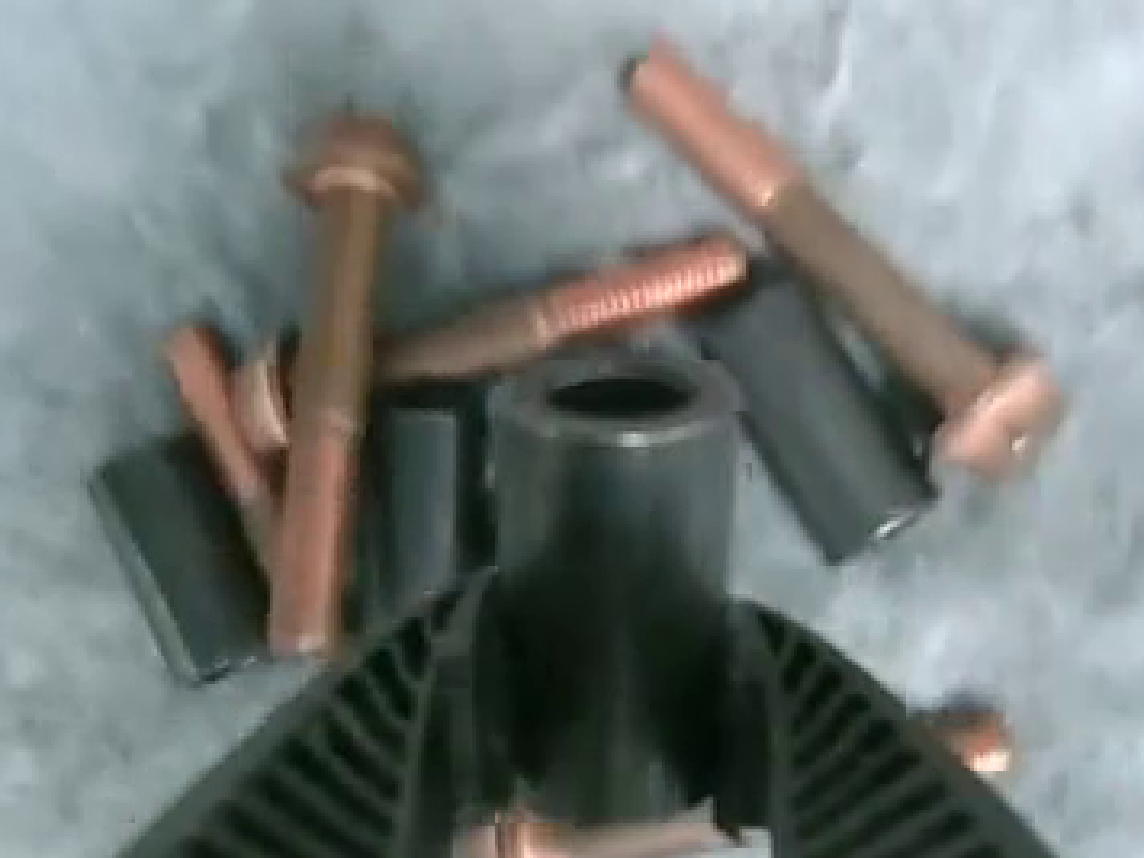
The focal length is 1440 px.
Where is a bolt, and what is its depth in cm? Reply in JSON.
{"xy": [1004, 406], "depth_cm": 17.9}
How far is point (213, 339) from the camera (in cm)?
21.8
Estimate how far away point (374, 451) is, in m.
0.20
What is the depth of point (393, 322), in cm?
21.3
